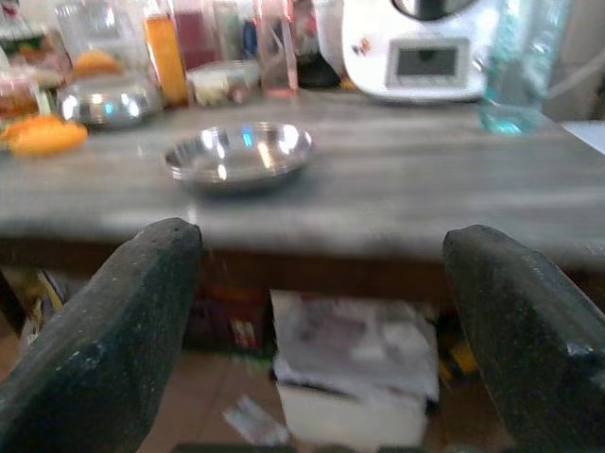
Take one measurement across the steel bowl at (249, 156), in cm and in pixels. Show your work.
True span ≈ 13.9 cm
Endpoints: (169, 166), (311, 150)
Span in pixels = √((311 - 169)² + (166 - 150)²) = 143 px
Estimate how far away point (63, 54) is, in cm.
92.1
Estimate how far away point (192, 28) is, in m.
0.793
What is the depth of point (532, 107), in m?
0.457
